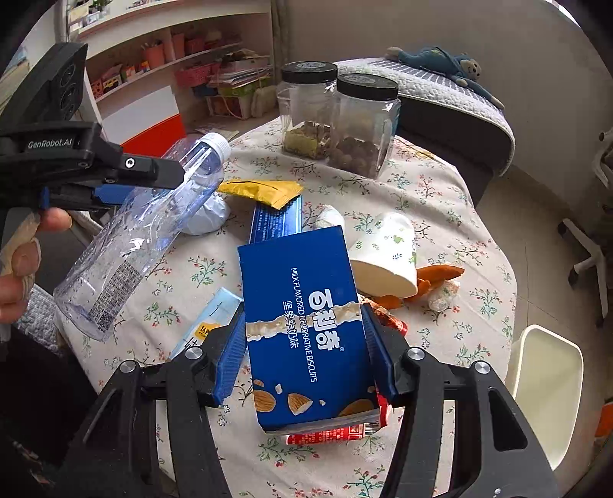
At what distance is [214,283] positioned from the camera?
26.3 cm

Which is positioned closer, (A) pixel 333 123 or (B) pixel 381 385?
(B) pixel 381 385

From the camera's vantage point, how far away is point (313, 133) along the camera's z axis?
0.368m

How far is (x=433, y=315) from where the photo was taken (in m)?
0.235

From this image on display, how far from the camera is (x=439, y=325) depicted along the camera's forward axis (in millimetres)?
226

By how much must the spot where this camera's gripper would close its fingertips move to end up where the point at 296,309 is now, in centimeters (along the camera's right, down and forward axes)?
(-0.6, -1.1, -2.7)

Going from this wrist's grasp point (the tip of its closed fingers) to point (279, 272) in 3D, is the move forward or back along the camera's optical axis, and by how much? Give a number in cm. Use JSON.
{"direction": "back", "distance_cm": 1.9}

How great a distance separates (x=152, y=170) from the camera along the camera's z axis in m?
0.109

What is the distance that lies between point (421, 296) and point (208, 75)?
139.8cm

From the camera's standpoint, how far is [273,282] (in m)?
0.108

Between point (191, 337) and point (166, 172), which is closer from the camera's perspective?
point (166, 172)

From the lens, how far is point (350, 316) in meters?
0.099

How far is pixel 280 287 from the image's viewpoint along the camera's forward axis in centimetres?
10.7

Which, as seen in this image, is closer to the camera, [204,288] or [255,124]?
[204,288]

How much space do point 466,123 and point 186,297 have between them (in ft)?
2.175

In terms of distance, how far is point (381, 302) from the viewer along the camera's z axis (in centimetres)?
23.7

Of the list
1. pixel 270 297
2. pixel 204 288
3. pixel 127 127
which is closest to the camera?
pixel 270 297

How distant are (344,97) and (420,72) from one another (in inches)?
21.74

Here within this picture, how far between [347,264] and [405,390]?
62 mm

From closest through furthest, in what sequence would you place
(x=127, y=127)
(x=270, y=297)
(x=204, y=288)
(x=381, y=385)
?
(x=381, y=385), (x=270, y=297), (x=204, y=288), (x=127, y=127)

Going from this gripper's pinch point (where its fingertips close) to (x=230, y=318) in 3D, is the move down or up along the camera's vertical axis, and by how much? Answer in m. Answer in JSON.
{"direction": "down", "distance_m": 0.027}

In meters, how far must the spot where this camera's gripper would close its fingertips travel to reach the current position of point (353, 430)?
0.109

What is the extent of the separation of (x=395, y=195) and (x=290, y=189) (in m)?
0.158

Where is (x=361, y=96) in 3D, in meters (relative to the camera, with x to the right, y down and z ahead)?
(0.073, -0.209, 0.266)

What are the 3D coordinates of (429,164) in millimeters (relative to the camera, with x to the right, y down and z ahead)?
(228, -160, 376)

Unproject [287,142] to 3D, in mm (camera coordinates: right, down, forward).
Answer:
(-35, -200, 408)

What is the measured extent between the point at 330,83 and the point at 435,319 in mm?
357
